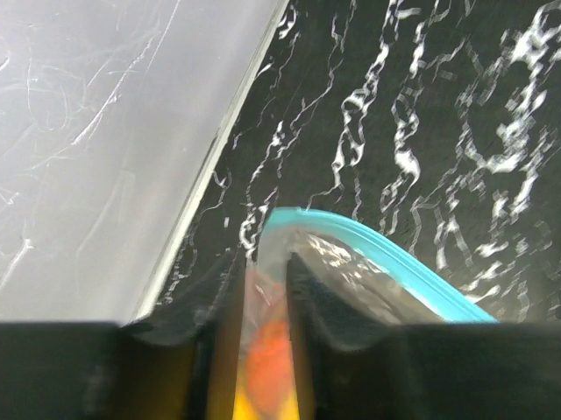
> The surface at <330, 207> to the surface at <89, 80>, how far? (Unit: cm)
approximately 22.3 centimeters
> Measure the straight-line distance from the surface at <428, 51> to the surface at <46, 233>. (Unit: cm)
approximately 37.3 centimeters
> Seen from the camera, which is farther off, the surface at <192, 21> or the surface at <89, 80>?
the surface at <192, 21>
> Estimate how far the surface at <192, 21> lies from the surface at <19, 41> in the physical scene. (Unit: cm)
approximately 16.0 centimeters
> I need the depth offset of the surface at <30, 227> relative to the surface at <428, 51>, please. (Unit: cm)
approximately -12.2 centimeters
